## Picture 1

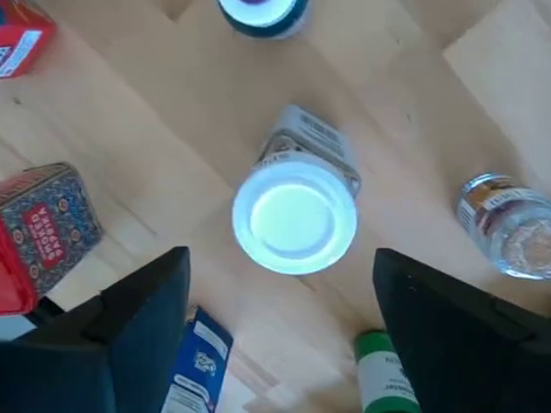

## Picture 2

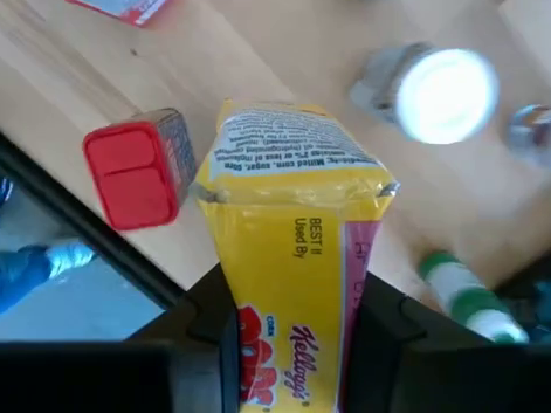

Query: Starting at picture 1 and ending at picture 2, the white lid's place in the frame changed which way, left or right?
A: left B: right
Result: B
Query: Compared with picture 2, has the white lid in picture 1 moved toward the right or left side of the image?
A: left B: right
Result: A
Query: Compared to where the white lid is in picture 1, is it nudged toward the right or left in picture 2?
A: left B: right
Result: B
